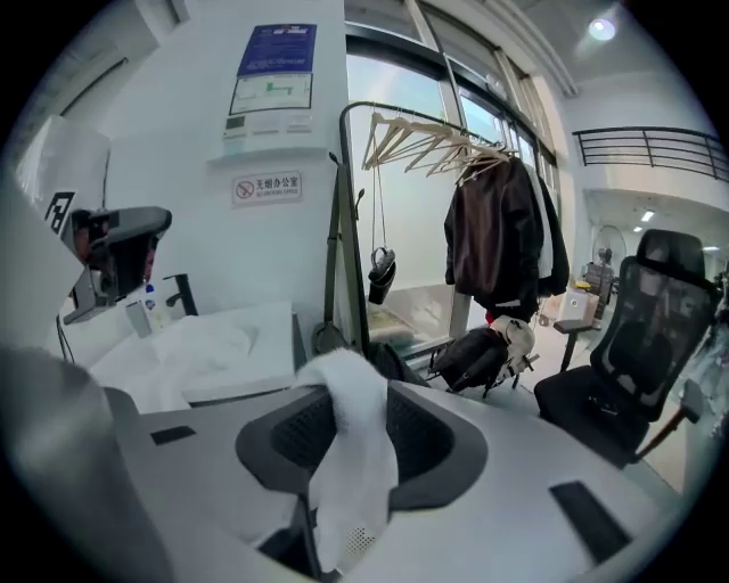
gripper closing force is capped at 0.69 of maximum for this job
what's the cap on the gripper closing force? 0.69 of maximum
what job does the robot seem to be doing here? it seems to be handling a piece of white fabric over a table.
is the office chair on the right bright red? no, the office chair on the right is black.
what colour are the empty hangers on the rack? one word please beige
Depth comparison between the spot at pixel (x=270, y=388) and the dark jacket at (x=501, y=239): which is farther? dark jacket at (x=501, y=239)
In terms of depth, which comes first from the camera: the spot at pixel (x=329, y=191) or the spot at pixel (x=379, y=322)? spot at pixel (x=329, y=191)
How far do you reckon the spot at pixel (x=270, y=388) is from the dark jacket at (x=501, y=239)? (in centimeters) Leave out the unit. 89.4
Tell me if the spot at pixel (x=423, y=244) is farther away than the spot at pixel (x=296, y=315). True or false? True.
